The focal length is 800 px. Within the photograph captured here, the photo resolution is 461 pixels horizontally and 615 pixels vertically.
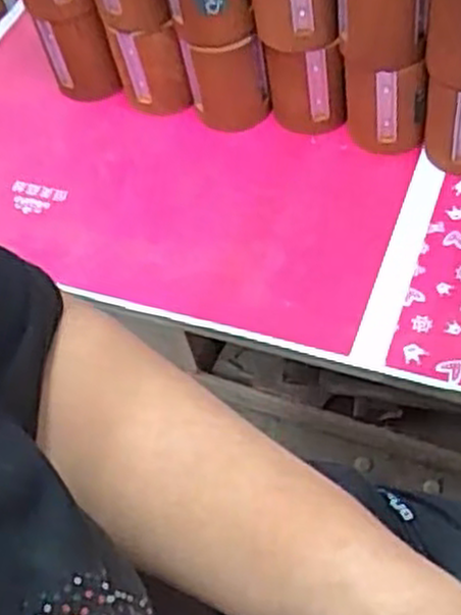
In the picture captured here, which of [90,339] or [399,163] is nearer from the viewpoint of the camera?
[90,339]

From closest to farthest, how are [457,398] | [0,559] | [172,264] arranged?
1. [0,559]
2. [457,398]
3. [172,264]

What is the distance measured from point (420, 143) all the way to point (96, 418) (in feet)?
1.82

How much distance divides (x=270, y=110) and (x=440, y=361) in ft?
1.04

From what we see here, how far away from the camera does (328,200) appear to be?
740mm

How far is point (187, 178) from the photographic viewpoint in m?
0.78

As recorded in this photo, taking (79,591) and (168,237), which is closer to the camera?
(79,591)

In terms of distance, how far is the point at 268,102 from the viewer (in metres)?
0.79

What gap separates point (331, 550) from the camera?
0.725 feet

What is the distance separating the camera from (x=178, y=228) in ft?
2.43

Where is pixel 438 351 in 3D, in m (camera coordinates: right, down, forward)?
(0.168, 0.035, 0.636)

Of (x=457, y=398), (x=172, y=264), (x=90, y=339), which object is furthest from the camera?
(x=172, y=264)

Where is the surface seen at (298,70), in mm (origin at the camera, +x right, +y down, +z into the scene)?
(64, -218, 740)

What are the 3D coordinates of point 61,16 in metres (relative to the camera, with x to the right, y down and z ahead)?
(-0.157, -0.275, 0.778)

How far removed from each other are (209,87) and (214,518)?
61.0 centimetres

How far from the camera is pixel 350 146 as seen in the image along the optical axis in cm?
77.7

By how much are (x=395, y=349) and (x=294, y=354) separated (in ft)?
0.27

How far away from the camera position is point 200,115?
0.82m

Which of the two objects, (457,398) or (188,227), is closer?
(457,398)

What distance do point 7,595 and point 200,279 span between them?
0.53 m

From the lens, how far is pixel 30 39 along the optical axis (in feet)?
2.84

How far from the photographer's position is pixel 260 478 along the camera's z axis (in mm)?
245

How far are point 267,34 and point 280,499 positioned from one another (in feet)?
1.87
